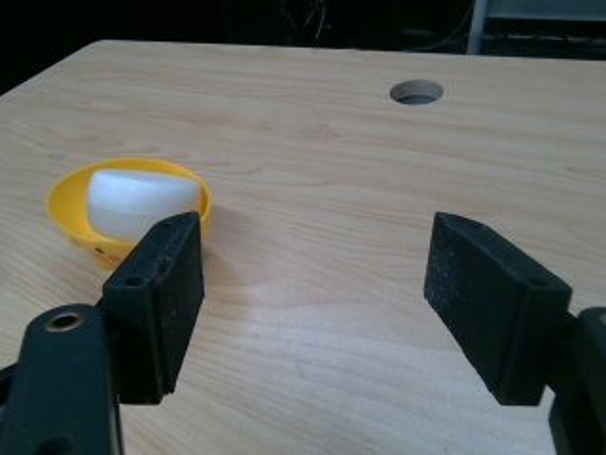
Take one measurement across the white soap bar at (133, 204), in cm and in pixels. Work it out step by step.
True size ≈ 6.0 cm
Edges: (88, 204), (197, 204)
Size in pixels = 197 - 88 = 109 px
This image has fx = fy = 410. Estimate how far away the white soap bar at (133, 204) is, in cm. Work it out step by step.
Depth = focal length · true size / size in pixels = 410 · 6.0 / 109 = 22.6 cm
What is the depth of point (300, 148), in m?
0.363
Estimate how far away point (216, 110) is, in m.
0.436
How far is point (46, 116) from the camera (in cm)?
50.0
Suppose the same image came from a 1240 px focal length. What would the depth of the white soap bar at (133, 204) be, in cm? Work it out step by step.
Depth = focal length · true size / size in pixels = 1240 · 6.0 / 109 = 68.3 cm
